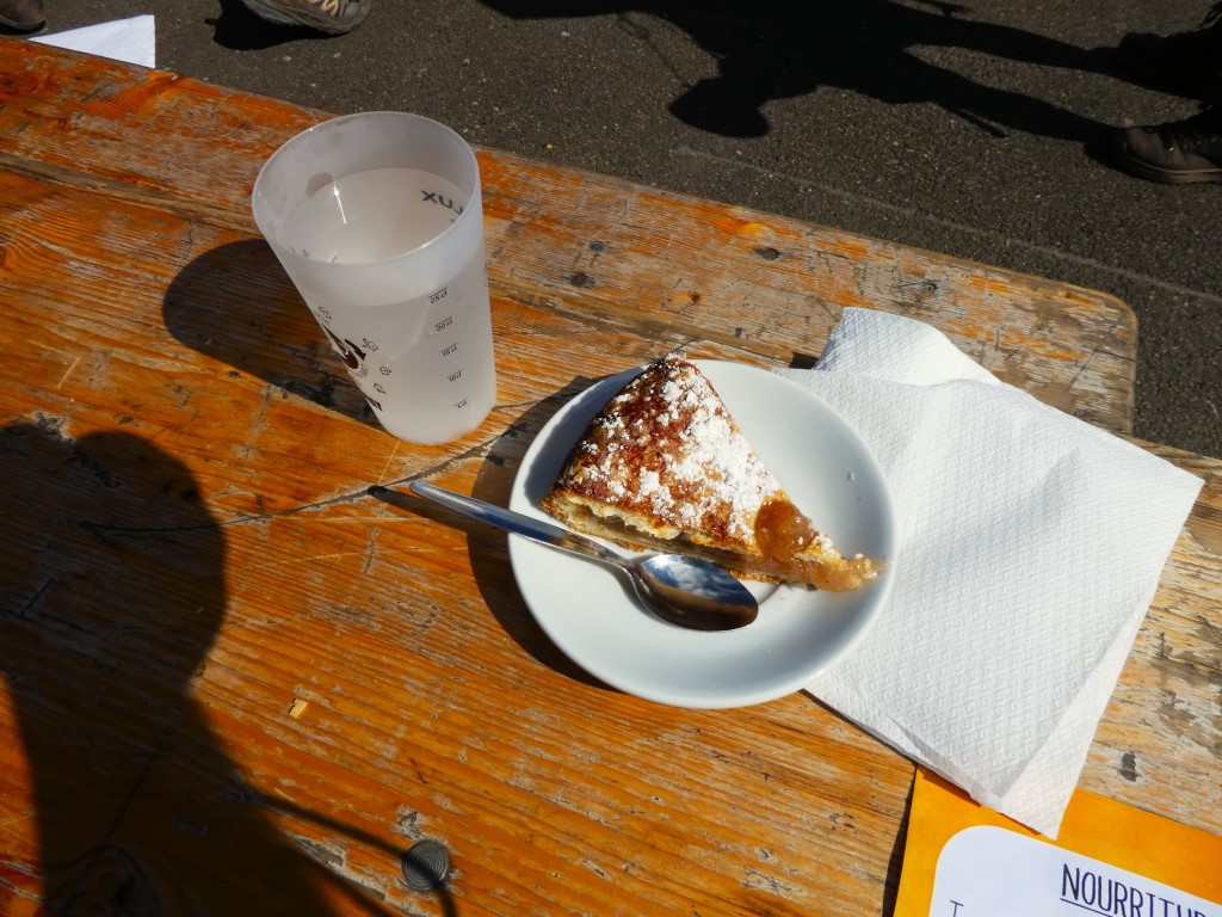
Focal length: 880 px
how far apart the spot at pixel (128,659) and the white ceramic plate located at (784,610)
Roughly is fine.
~9 inches
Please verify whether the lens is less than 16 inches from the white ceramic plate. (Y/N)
Y
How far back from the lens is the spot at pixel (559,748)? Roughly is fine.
~12 inches
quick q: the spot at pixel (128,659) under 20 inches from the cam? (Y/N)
Y
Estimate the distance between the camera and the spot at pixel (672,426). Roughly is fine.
~13 inches
